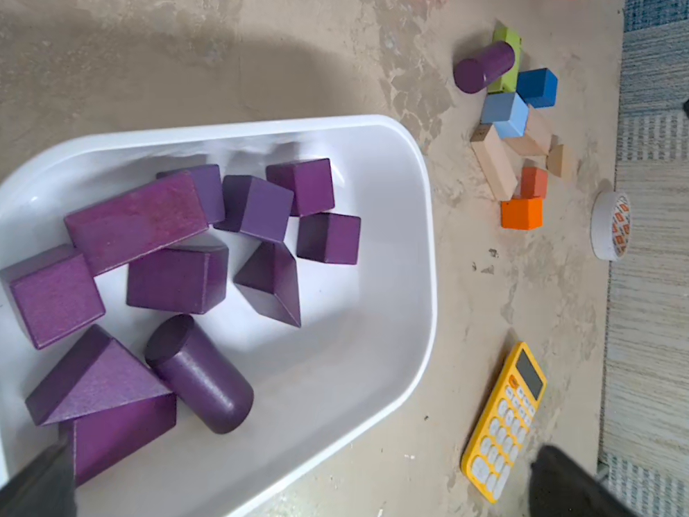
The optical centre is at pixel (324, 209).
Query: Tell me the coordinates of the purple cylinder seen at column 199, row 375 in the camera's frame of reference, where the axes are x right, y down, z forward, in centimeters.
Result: (-5.1, 7.9, 22.8)
